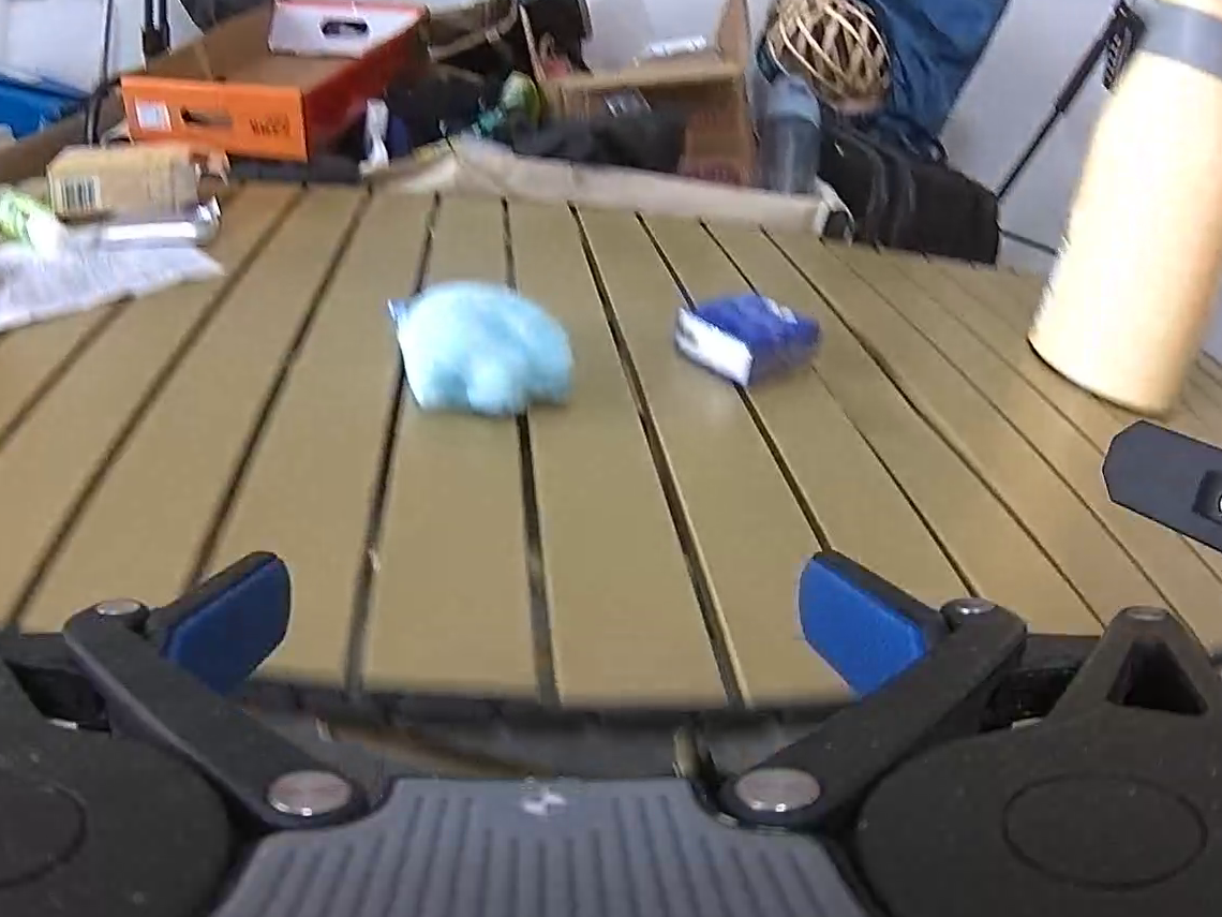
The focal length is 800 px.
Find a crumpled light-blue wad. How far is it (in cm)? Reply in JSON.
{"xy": [486, 349], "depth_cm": 36.9}
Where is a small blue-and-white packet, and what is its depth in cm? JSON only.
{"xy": [748, 338], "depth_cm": 42.5}
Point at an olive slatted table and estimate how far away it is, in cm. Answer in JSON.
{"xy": [232, 461], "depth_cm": 31.6}
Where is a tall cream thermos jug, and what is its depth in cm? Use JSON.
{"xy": [1159, 204], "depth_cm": 42.6}
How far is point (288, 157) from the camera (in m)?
0.717
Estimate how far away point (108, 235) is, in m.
0.521
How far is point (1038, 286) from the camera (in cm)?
72.3
